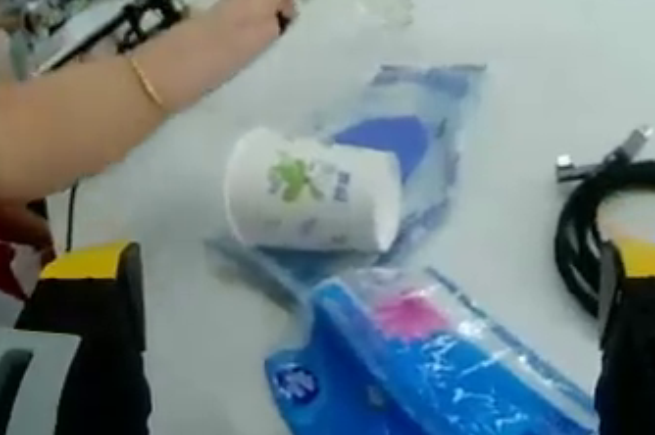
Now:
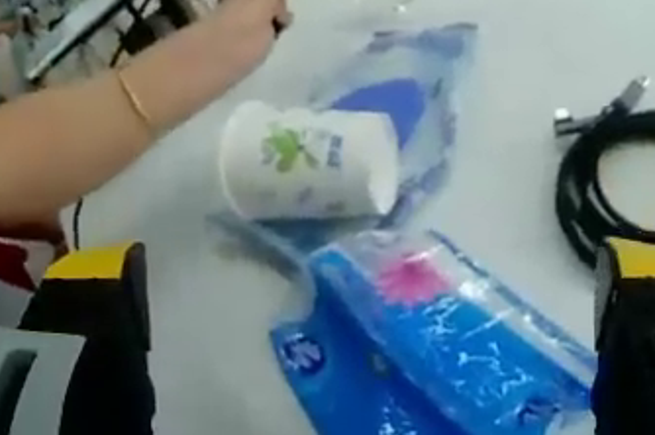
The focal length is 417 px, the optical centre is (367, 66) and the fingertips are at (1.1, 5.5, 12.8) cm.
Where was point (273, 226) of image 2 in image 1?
[274, 255]
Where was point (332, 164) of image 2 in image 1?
[339, 199]
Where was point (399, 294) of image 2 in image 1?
[396, 330]
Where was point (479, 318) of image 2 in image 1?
[476, 356]
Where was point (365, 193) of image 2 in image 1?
[369, 227]
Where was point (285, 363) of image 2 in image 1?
[277, 391]
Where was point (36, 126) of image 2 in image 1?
[46, 105]
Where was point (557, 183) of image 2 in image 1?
[557, 227]
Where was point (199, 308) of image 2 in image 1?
[193, 329]
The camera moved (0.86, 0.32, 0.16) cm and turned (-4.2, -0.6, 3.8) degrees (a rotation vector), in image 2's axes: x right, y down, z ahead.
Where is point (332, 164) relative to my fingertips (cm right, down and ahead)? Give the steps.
In image 1: (339, 199)
Lens distortion: small
With the camera's turn undone = (339, 199) rotated by (4.2, 0.6, -3.8) degrees = (352, 167)
Parallax in x = 352 - 332 = 20 px
Pixels from centre = 352 - 367 = -15 px
Depth = (focal length * move right - pixels from centre * move ahead) / parallax = (417 * 0.86 - (-15) * 0.16) / 20 = (358.62 - (-2.4)) / 20 = 361.02 / 20 = 18.1 cm
Right of the camera = (x - centre x) * depth / focal length = (332 - 367) * 18.1 / 417 = -1.5 cm
Down from the camera = (y - centre y) * depth / focal length = (164 - 66) * 18.1 / 417 = 4.3 cm
From the fingertips = (right, down, depth) - fingertips = (-1.5, 4.3, 18.1) - (1.1, 5.5, 12.8) = (-2.6, -1.2, 5.3) cm
Between the fingers? no
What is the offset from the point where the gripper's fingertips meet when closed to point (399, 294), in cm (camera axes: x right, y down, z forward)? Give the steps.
In image 1: (396, 330)
Lens distortion: too large to triangulate
Depth ~ 17.3 cm
Right of the camera ~ 1.5 cm
Down from the camera ~ 10.7 cm
From the fingertips = (right, down, depth) - fingertips = (1.5, 10.7, 17.3) - (1.1, 5.5, 12.8) = (0.4, 5.2, 4.5) cm
Between the fingers? no
